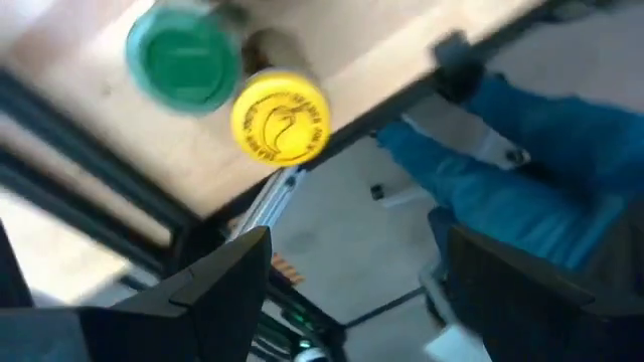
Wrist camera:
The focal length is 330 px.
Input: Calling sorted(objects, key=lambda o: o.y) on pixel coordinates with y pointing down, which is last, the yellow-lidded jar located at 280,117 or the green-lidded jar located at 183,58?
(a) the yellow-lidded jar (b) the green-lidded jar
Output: a
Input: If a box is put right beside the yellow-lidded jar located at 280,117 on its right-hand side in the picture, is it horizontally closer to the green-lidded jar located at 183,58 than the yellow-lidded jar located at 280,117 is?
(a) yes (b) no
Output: b
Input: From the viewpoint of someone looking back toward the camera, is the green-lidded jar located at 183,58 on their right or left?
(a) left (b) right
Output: b
